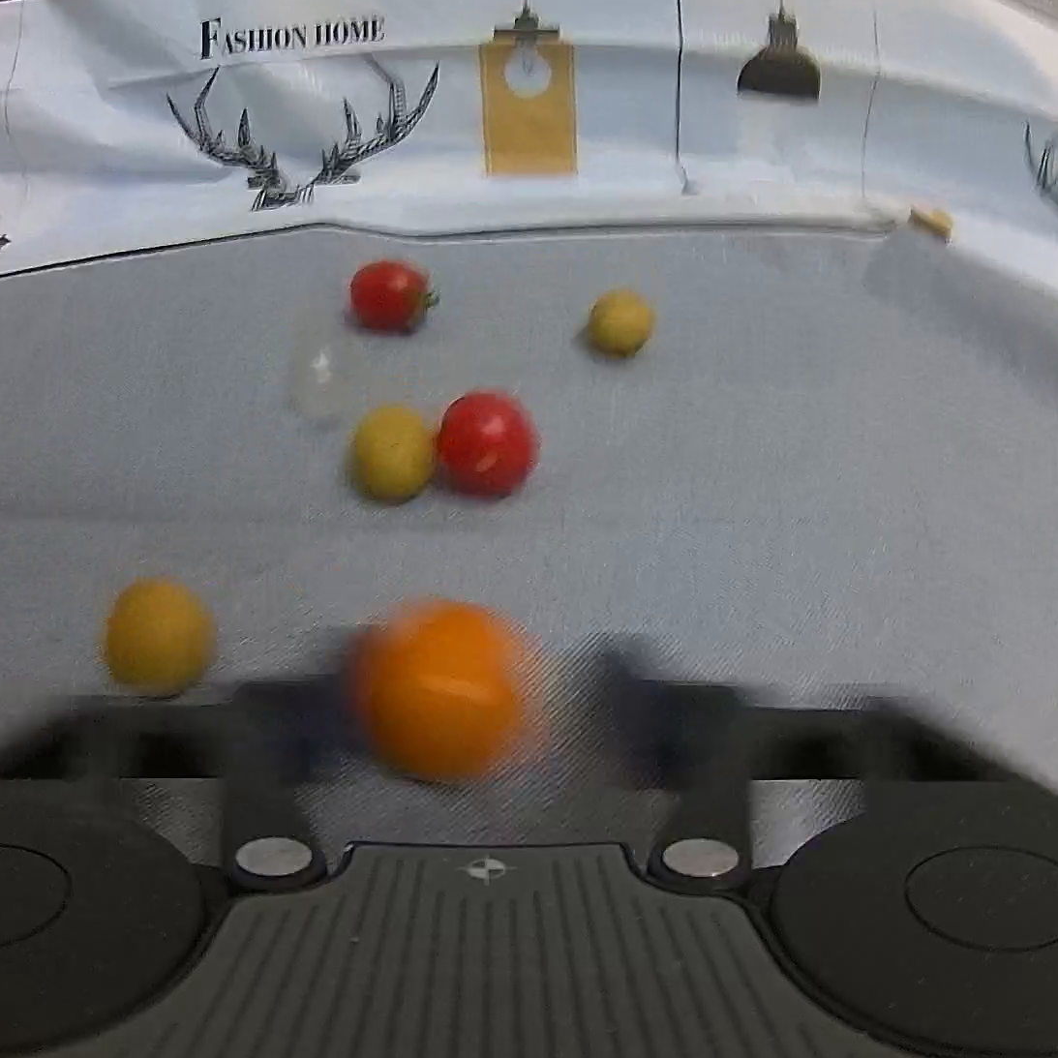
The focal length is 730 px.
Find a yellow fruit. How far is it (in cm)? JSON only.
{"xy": [392, 452], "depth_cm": 20.8}
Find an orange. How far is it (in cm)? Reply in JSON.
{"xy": [443, 689], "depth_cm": 11.9}
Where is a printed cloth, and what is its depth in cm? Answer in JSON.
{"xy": [400, 108], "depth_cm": 42.4}
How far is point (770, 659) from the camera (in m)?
0.165
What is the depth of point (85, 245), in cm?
38.5
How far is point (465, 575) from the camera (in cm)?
18.8
